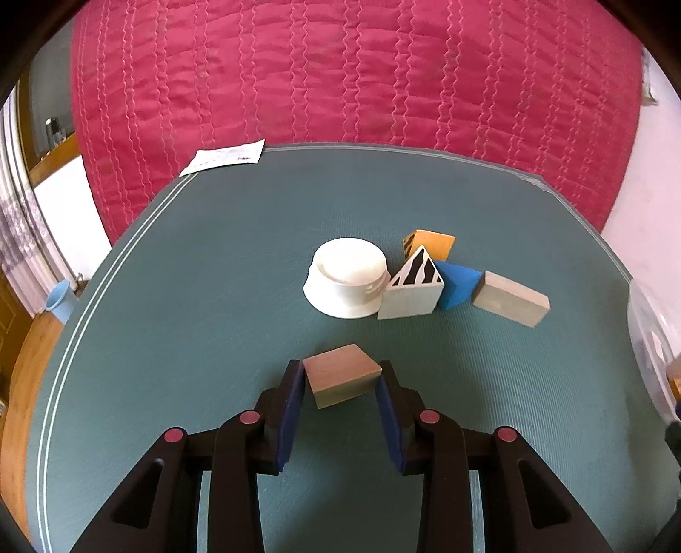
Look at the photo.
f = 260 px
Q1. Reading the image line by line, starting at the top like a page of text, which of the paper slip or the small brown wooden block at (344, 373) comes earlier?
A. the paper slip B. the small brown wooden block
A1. A

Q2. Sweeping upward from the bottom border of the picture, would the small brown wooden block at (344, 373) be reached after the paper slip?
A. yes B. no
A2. B

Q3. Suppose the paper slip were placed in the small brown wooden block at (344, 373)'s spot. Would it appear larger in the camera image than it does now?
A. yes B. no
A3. A

